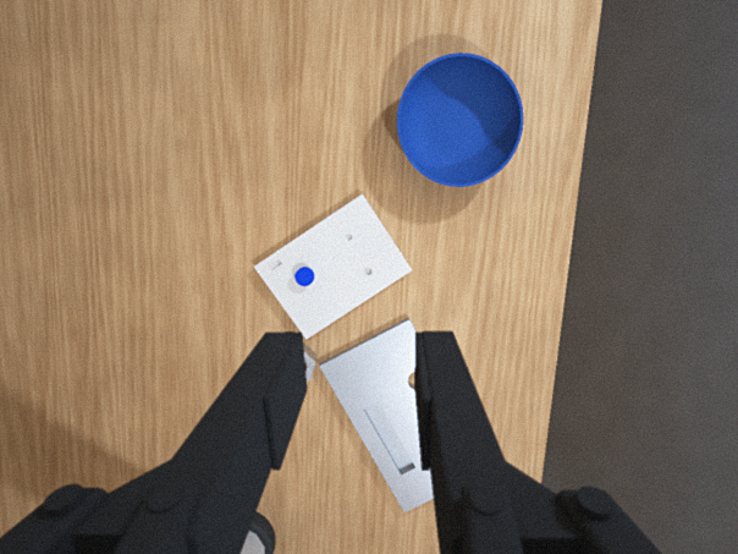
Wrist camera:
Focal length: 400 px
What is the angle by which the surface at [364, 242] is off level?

0°.

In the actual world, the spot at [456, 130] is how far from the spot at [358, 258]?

17.0 centimetres.

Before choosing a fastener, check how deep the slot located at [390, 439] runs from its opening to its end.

0.7 centimetres.

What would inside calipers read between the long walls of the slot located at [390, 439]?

2.0 centimetres.

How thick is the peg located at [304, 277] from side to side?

2.0 centimetres.

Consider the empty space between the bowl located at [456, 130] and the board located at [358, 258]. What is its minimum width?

6.0 centimetres.

